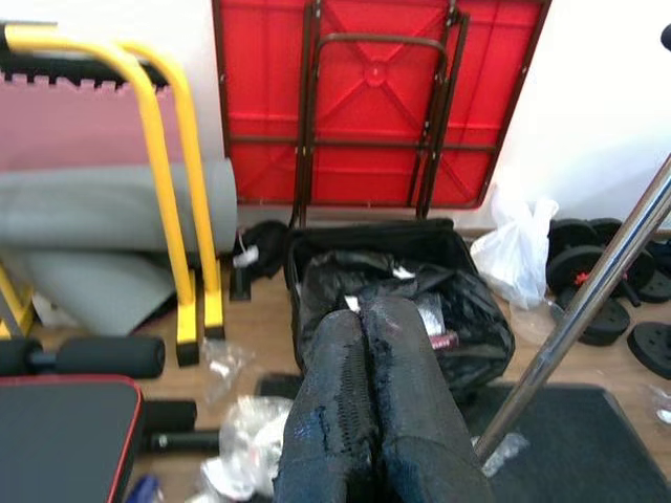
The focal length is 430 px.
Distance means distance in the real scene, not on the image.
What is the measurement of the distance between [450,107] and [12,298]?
1.249 metres

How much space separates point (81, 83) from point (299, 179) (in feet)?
1.993

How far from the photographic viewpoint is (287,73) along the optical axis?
1.119 metres

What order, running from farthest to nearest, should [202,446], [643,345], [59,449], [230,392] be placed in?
[643,345] → [230,392] → [202,446] → [59,449]

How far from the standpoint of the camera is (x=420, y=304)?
43.02 inches

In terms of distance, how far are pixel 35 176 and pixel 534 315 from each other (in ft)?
4.655

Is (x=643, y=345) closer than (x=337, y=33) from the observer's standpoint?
No

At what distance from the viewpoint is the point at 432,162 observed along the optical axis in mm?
1252

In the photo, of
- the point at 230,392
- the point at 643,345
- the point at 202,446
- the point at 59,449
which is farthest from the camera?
the point at 643,345

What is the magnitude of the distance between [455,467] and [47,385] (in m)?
0.572

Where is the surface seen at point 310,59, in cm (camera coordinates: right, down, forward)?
(-7.8, -49.0, 107.3)

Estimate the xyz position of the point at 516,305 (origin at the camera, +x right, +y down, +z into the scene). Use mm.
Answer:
(552, 169, 1340)

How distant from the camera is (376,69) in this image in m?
1.136

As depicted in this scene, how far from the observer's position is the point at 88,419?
0.463m

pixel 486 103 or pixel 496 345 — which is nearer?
pixel 496 345

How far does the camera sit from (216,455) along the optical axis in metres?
0.898

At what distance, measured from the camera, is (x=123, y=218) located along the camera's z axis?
3.323ft

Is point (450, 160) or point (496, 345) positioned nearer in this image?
point (496, 345)

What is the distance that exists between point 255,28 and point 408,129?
19.48 inches

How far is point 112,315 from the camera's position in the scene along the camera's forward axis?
103.5cm

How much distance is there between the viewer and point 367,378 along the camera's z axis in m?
0.071

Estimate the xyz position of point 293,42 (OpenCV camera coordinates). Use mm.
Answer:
(-124, -534, 1076)

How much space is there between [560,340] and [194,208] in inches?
35.00
